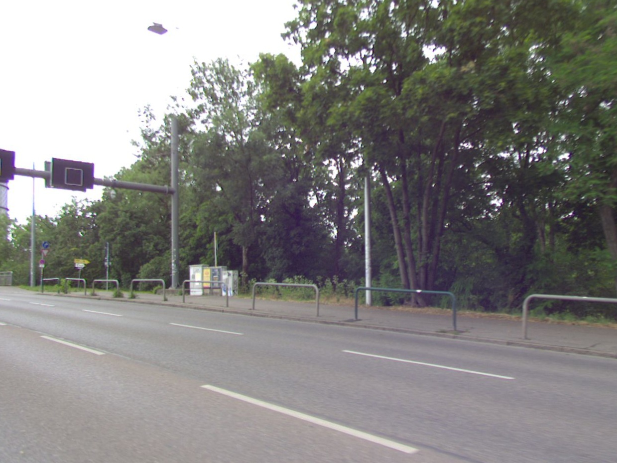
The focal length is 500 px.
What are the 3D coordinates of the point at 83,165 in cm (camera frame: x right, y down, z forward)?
(-1022, -292, 2316)

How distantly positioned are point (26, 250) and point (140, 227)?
18.1 m

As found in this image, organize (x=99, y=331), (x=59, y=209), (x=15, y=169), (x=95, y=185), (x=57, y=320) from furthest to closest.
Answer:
1. (x=59, y=209)
2. (x=95, y=185)
3. (x=15, y=169)
4. (x=57, y=320)
5. (x=99, y=331)

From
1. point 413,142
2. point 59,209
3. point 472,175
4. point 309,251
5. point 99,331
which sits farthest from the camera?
point 59,209

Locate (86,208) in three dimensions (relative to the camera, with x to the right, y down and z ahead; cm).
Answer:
(-2313, -229, 5302)

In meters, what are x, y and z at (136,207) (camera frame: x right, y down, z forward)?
(-15.05, -2.01, 44.34)

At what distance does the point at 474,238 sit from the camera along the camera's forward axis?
21.9 metres

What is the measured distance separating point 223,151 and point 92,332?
15.7 metres

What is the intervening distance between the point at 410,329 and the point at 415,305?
4384 mm

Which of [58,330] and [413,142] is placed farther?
[413,142]

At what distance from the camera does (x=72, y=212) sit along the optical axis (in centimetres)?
5160

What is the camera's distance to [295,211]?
36.8 m

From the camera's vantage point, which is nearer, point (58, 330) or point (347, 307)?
point (58, 330)

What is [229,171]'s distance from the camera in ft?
86.5

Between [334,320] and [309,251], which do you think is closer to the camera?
[334,320]

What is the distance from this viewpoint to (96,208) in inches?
2038

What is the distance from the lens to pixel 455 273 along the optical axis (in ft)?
99.7

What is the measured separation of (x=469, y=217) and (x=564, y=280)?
28.4 ft

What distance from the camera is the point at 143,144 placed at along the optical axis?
30738 mm

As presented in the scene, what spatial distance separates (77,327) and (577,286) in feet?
81.6

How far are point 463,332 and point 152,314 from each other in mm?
10338

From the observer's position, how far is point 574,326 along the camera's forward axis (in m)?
11.5

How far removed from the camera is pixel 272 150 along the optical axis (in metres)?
24.4
